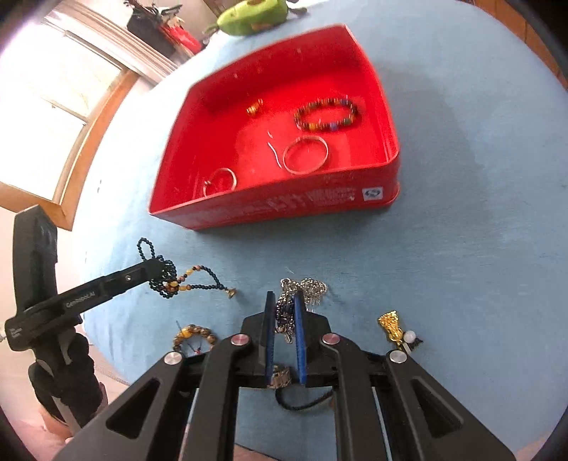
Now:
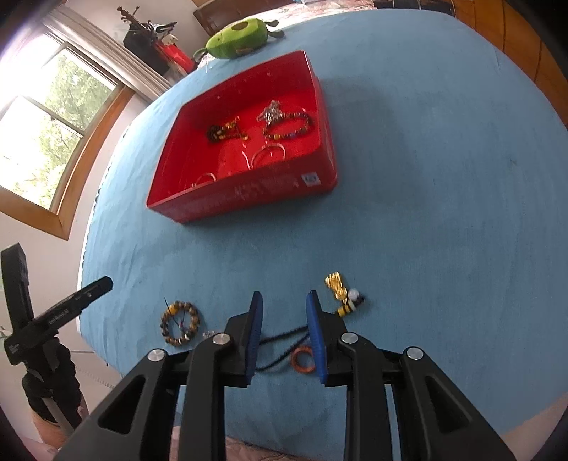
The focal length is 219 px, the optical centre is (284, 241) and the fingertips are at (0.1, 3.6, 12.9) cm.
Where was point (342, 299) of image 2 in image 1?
[397, 340]
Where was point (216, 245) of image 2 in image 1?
[239, 263]
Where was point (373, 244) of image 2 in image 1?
[437, 279]
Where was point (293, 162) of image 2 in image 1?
[354, 174]
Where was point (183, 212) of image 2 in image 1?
[195, 220]
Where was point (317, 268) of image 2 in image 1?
[371, 305]
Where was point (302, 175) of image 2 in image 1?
[363, 189]
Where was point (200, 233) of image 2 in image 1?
[217, 245]
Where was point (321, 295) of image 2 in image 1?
[372, 335]
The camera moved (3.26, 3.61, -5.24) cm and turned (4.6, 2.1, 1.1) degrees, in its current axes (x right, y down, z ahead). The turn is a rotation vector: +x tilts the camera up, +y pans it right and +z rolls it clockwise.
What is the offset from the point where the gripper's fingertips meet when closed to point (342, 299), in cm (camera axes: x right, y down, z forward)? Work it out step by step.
Same point in image 1: (397, 340)
Lens distortion: too large to triangulate
Estimated depth ≈ 19.2 cm
Right of the camera ≈ 5.3 cm
Down from the camera ≈ 5.3 cm
From the fingertips = (right, down, depth) - fingertips = (5.3, 5.3, 19.2) - (0.1, 3.6, 12.9) = (5.2, 1.7, 6.3) cm
Between the fingers? no
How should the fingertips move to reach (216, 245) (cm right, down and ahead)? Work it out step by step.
Same point in image 1: (239, 263)
Lens distortion: small
Without the rotation = (239, 263) rotated by (-4.6, -2.1, -1.1) degrees = (231, 282)
Shift in y = 282 - 245 = 37 px
Pixels from centre = 282 - 241 = 41 px
Depth = (focal length * move down - pixels from centre * move ahead) / shift = (219 * 3.61 - 41 * (-5.24)) / 37 = (790.59 - (-214.84)) / 37 = 1005.43 / 37 = 27.2 cm
Right of the camera ≈ -8.8 cm
Down from the camera ≈ 0.5 cm
From the fingertips = (right, down, depth) - fingertips = (-8.8, 0.5, 27.2) - (0.1, 3.6, 12.9) = (-8.9, -3.1, 14.3) cm
Between the fingers? no
